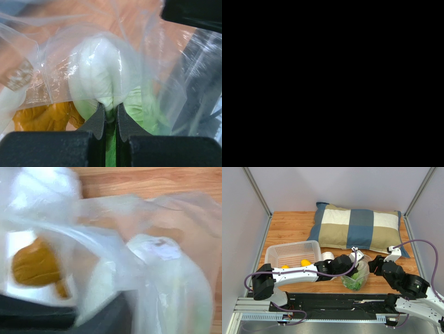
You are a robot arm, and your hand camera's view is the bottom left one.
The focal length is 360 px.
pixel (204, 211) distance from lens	383 mm
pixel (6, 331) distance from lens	188 mm
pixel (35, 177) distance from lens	434 mm
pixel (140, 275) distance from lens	198 mm
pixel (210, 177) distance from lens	394 mm
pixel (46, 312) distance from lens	211 mm
